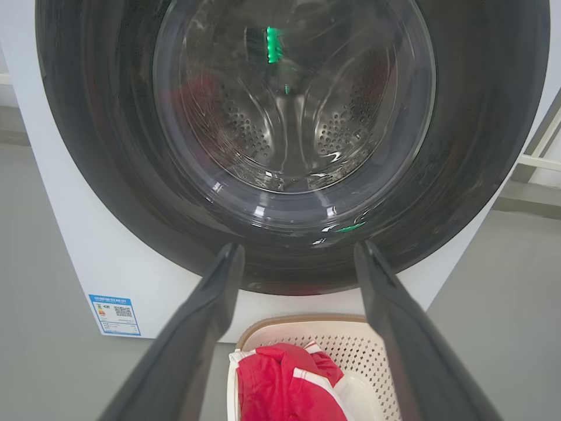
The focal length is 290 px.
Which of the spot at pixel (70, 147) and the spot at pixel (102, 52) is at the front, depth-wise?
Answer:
spot at pixel (102, 52)
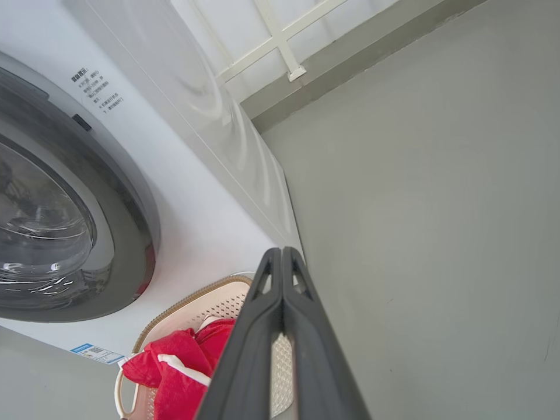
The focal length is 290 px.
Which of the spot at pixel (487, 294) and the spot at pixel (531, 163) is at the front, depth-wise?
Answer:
spot at pixel (487, 294)
